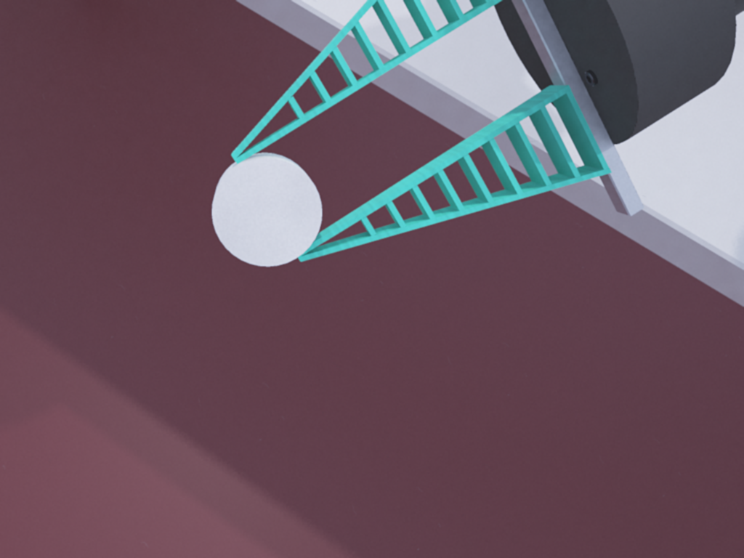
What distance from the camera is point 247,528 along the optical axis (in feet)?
2.96

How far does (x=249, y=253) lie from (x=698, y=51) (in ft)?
0.46

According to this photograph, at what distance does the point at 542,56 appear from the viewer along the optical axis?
0.24 m

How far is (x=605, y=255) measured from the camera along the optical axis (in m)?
1.13

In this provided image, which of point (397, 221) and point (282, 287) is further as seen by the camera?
point (282, 287)

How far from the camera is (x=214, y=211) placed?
226mm

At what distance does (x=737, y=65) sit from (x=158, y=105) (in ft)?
2.87

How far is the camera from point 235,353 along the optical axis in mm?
992

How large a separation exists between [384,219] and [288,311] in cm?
19.8

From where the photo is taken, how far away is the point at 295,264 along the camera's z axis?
105.6 cm

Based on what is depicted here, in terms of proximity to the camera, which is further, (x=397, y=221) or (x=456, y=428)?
(x=456, y=428)

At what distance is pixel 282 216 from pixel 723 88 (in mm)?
329

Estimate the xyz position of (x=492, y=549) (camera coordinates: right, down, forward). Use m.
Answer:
(0.145, 0.327, 0.929)

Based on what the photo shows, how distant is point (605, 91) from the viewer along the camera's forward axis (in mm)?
231

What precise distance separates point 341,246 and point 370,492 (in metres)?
0.75

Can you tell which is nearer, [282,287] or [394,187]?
[394,187]

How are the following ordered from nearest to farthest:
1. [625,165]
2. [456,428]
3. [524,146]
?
[524,146] < [625,165] < [456,428]

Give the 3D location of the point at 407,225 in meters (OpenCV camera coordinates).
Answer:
(0.011, -0.017, 0.242)

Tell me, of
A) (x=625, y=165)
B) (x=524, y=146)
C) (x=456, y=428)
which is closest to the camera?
(x=524, y=146)

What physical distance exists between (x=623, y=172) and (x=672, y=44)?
2.02 inches

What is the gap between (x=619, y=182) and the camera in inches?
9.85

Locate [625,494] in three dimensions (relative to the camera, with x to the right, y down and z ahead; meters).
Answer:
(0.323, 0.274, 0.979)

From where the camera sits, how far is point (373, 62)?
23.1 cm
